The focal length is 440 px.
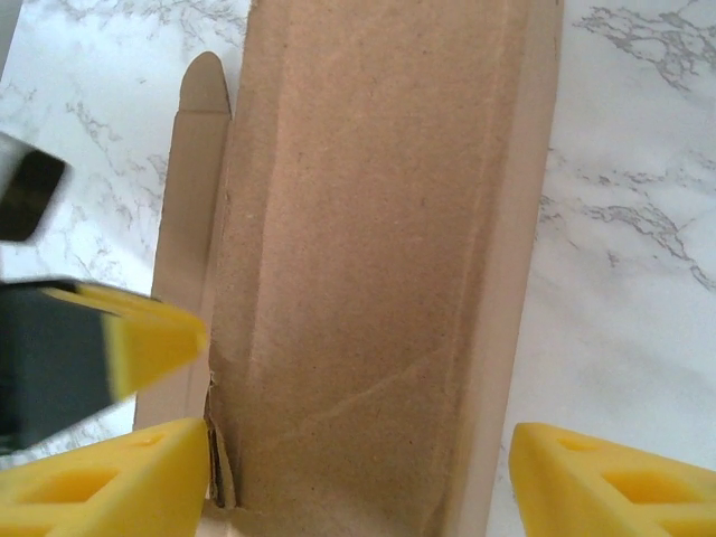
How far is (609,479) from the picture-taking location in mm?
66

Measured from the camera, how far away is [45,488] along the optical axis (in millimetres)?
61

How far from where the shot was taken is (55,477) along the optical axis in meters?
0.063

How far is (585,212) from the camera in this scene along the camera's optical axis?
0.202 metres

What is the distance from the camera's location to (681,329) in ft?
0.601

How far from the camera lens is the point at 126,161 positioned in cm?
36.7

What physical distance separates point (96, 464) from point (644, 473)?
0.273 ft

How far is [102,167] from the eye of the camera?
0.382 metres

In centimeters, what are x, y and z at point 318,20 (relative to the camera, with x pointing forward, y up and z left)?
(9.2, 5.3, 0.8)

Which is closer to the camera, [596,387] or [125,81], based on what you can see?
[596,387]

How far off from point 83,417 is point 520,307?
7.49 inches

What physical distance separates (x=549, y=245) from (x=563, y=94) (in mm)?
73

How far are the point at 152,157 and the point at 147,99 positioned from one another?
0.051 m

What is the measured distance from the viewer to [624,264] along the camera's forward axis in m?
0.194

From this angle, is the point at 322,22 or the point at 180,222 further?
the point at 180,222

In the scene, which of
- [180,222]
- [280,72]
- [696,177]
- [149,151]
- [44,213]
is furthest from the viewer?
[149,151]

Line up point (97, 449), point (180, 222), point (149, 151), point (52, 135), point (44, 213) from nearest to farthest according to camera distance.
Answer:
1. point (97, 449)
2. point (44, 213)
3. point (180, 222)
4. point (149, 151)
5. point (52, 135)

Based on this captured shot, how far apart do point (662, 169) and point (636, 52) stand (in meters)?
0.055

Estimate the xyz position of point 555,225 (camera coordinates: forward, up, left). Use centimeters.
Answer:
(20.9, 2.2, -9.4)

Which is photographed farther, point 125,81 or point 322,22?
point 125,81

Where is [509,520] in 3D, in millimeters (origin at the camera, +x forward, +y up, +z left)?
(212, -121, -74)

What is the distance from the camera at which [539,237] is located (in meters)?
0.212

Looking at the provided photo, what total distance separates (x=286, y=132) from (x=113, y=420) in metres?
0.356
